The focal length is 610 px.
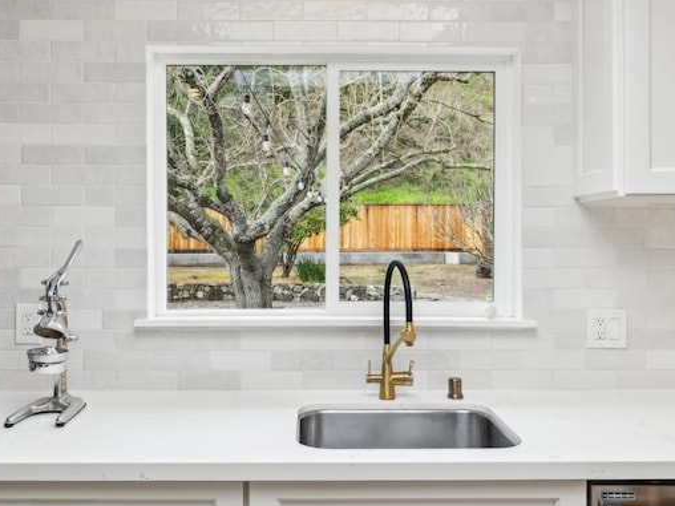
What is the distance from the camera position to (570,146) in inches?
80.6

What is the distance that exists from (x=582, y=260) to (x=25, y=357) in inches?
73.4

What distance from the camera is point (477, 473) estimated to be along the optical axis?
4.58 ft

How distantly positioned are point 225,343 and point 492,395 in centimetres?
89

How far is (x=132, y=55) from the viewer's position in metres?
2.00

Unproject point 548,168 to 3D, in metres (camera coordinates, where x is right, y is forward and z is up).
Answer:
(0.70, 2.05, 0.28)

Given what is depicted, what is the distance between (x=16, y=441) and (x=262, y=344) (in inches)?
30.6

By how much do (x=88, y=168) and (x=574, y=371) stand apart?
1.74 m

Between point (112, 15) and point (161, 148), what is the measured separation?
0.45m

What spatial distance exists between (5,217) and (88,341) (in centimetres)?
49

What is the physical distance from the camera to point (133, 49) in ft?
6.56

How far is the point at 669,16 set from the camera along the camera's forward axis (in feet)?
5.56

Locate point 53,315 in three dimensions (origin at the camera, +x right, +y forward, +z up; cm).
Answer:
(-80, 171, -18)

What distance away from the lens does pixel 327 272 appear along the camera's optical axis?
2.13m

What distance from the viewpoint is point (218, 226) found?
215cm

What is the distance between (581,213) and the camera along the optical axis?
2049 mm

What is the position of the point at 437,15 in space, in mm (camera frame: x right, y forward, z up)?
(333, 2043, 790)

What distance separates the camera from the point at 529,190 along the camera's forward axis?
2053 millimetres
